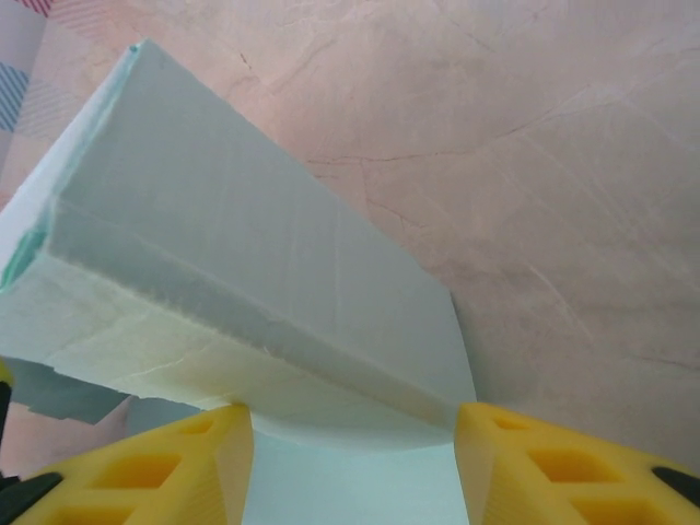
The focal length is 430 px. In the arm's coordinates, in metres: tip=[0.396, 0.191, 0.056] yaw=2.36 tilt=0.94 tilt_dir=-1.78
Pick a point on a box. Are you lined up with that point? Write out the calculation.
Box: at (241, 253)
Spot straight below the gripper: (351, 426)
Error right in the picture: about 0.006 m (measured parallel to the ground, though from here the point appears left of the landing spot)
Error up in the picture: about 0.029 m
Picture right, in the arm's axes = (cos(yaw), sin(yaw)) = (cos(2.36), sin(2.36)) = (-0.710, 0.704)
Picture up, in the arm's axes = (-sin(yaw), cos(yaw)) = (-0.704, -0.710)
Move = error right * picture right + error up * picture up = 0.006 * (-0.710, 0.704) + 0.029 * (-0.704, -0.710) = (-0.025, -0.016) m
Goal = tip + move = (0.396, 0.191) + (-0.025, -0.016) = (0.371, 0.175) m
Length of the move = sqrt((-0.025)^2 + (-0.016)^2) = 0.030 m
Lined up (within 0.02 m)? 0.030 >= 0.02, so no
